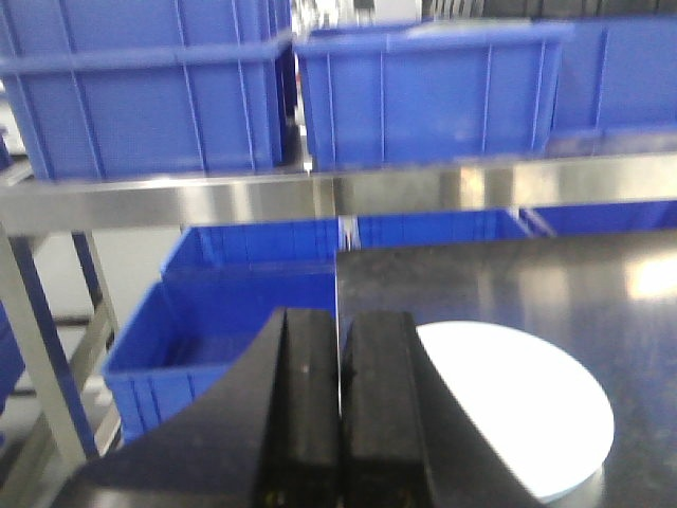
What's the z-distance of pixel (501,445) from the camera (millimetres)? About 371 mm.
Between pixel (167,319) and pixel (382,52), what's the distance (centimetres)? Estimated: 76.8 cm.
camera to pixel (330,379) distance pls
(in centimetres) Roughly 9.5 cm from the viewpoint.
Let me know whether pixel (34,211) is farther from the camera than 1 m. No.
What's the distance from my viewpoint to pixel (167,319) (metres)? Roughly 1.144 m.
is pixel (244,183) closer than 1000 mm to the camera Yes.
